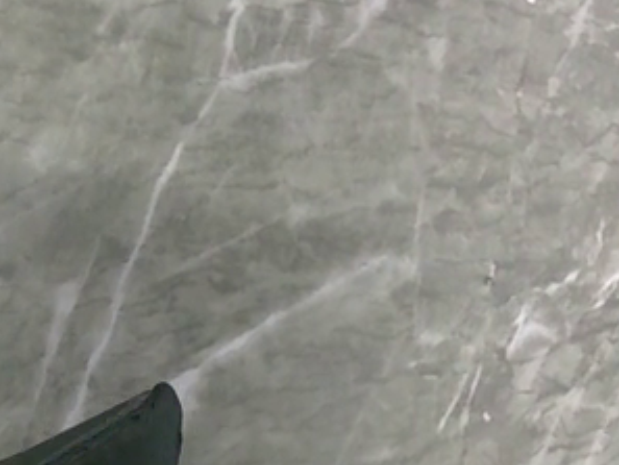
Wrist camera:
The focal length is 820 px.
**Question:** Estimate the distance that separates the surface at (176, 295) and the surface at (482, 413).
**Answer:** Approx. 12.9cm

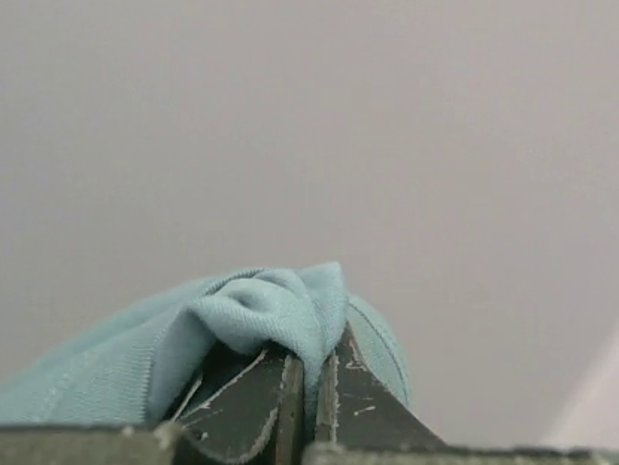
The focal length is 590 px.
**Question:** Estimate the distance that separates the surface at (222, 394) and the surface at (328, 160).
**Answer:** Approx. 40.5cm

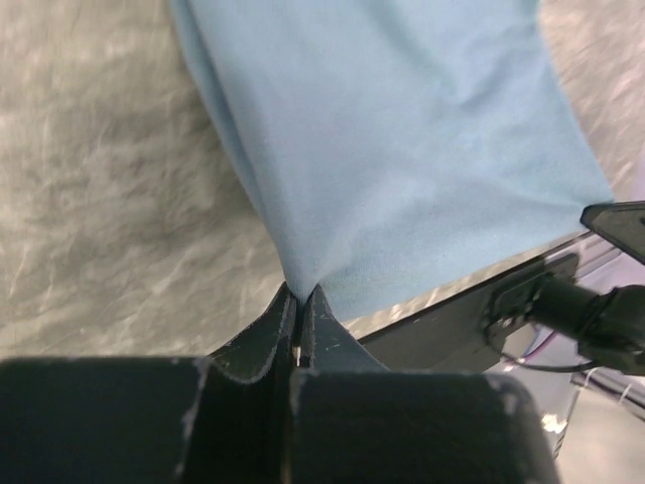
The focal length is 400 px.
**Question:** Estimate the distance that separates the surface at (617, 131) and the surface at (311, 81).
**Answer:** Approx. 47.6cm

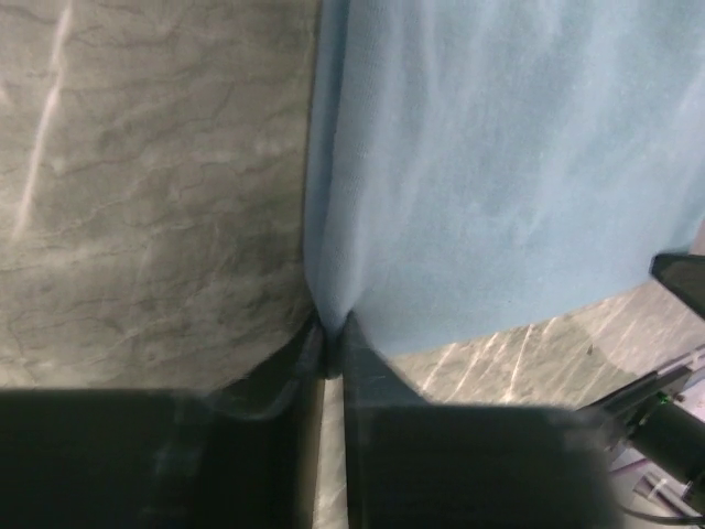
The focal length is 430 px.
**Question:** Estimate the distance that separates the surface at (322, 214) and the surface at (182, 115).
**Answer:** Approx. 4.8cm

